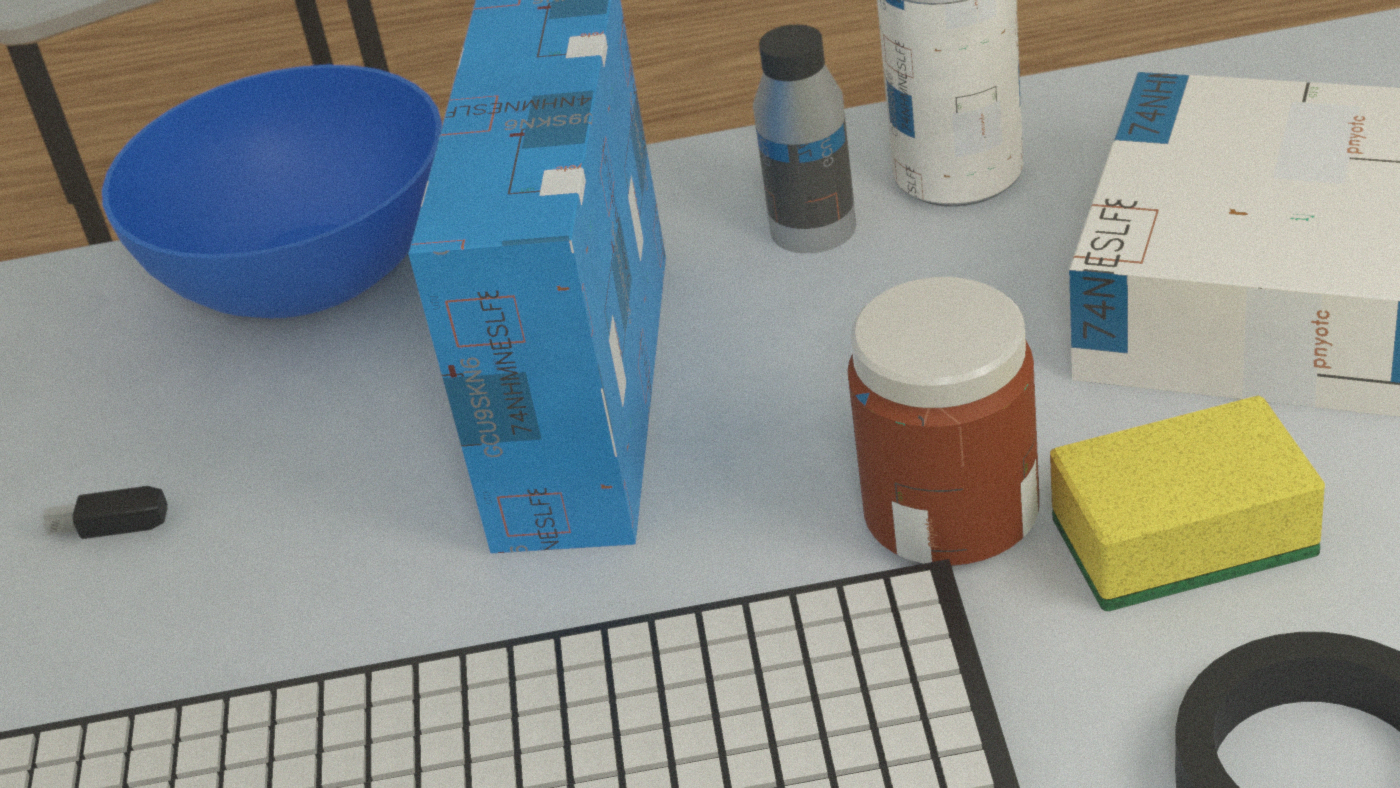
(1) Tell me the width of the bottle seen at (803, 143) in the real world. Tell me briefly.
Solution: Width-wise, the bottle seen at (803, 143) comes in at 0.043 m.
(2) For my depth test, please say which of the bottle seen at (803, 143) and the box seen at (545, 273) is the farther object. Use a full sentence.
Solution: Given the bottle seen at (803, 143) and the box seen at (545, 273), the farther one from the lens is the bottle.
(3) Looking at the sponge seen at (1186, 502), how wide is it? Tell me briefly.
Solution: In reality, the sponge seen at (1186, 502) is 0.068 m wide.
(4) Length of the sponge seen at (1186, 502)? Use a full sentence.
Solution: The longest side of the sponge seen at (1186, 502) is approximately 0.101 m.
